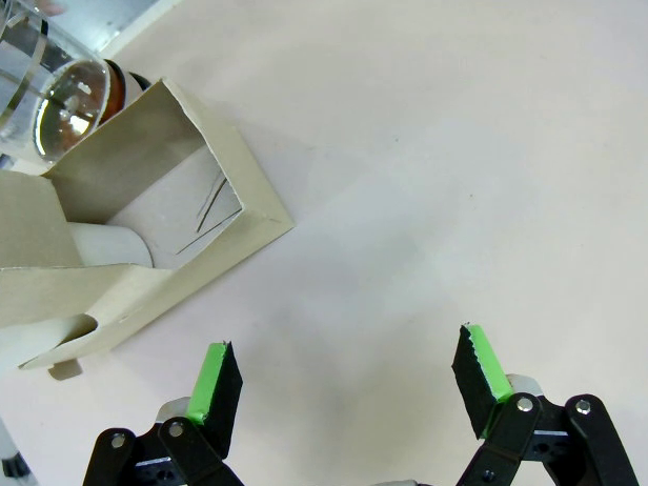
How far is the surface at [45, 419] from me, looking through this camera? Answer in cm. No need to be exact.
It's 27 centimetres away.

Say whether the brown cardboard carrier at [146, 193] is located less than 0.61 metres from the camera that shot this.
yes

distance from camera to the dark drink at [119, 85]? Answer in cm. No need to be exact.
The depth is 20 centimetres.

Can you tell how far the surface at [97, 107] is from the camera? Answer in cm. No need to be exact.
18 centimetres from the camera.

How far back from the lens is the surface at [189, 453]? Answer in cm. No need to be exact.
That's 8 centimetres.

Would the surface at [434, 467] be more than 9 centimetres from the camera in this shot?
yes

